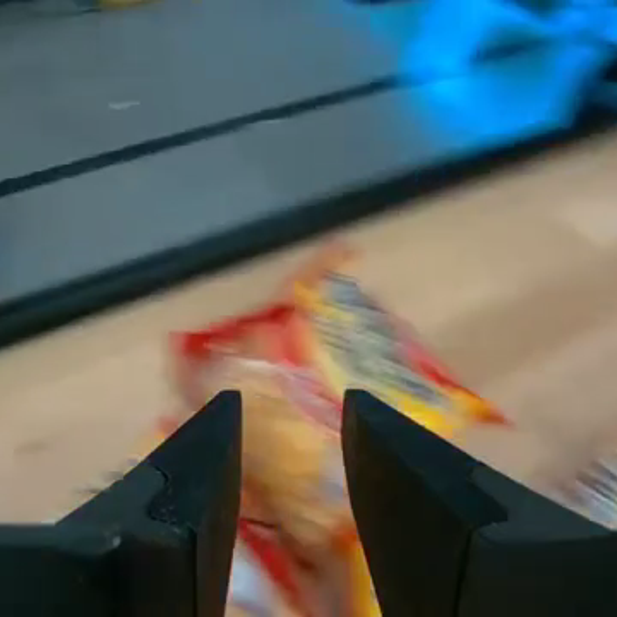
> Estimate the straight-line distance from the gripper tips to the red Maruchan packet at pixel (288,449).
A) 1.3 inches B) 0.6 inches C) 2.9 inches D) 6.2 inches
D
